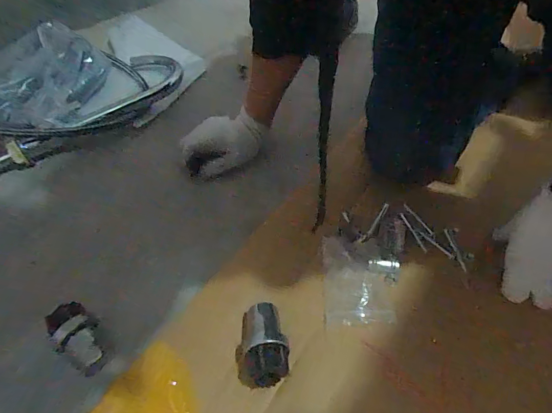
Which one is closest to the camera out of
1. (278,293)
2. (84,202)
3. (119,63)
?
(278,293)

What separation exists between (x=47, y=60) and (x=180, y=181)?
0.270m

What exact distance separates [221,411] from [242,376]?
0.111 feet

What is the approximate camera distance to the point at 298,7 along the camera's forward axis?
42.6 centimetres

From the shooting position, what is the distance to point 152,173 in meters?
0.583

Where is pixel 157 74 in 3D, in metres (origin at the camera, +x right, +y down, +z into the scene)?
(-0.204, -0.228, 0.634)

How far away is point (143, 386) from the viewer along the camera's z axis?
0.323 meters

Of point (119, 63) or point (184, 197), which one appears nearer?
point (184, 197)

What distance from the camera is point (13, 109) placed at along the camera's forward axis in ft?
1.672

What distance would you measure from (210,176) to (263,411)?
298mm

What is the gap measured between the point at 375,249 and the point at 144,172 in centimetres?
37.0

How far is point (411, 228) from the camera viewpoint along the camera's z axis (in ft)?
1.430

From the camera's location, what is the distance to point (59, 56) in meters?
0.588

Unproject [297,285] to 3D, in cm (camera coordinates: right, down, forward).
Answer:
(2.3, 8.4, 39.2)

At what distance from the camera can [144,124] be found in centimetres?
58.4

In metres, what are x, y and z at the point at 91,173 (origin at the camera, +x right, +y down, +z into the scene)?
(-0.269, -0.049, 0.540)

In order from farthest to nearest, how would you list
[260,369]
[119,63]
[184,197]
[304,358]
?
[119,63], [184,197], [304,358], [260,369]

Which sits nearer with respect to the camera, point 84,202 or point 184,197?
point 84,202

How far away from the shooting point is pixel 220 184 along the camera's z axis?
505mm

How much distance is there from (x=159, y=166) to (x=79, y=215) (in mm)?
136

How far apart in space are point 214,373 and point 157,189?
1.094ft

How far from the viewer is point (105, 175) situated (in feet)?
1.789
